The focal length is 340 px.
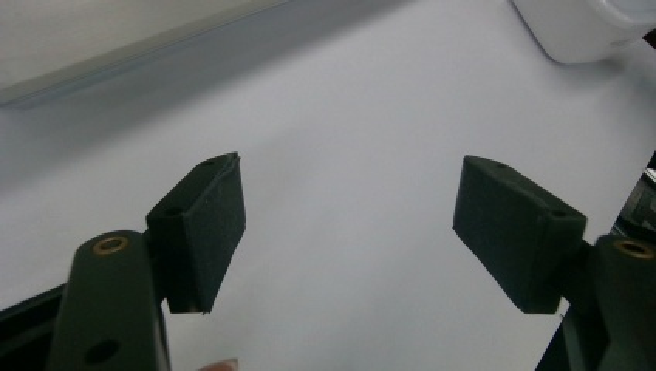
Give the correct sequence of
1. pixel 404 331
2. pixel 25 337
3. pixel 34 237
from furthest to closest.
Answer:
pixel 404 331 → pixel 34 237 → pixel 25 337

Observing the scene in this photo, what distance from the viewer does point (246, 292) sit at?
17.5 cm

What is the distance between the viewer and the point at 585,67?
14.12 inches

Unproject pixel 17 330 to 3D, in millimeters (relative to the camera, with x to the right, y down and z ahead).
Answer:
(-57, 27, 62)

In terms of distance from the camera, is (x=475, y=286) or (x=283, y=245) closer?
(x=283, y=245)

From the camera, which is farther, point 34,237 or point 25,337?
point 34,237

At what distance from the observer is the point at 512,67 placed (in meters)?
0.324

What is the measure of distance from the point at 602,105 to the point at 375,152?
274 mm

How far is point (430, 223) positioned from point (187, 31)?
8.07 inches

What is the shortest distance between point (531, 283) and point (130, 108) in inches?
8.33

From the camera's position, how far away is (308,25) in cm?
26.6

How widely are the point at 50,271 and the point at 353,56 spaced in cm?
23.6

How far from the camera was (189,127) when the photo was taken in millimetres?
202

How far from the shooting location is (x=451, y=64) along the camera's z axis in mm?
299

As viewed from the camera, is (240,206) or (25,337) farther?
(240,206)

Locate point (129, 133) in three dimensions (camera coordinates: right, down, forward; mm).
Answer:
(-112, -29, 189)

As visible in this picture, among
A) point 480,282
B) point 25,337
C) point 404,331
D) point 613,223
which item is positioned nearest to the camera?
point 25,337

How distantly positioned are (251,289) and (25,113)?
0.152 meters

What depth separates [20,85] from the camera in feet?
0.557

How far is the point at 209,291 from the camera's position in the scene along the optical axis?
0.267 ft

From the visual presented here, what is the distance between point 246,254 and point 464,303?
139mm

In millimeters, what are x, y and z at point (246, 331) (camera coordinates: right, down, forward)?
(-40, 74, 168)

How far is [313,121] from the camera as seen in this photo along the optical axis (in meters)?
0.231
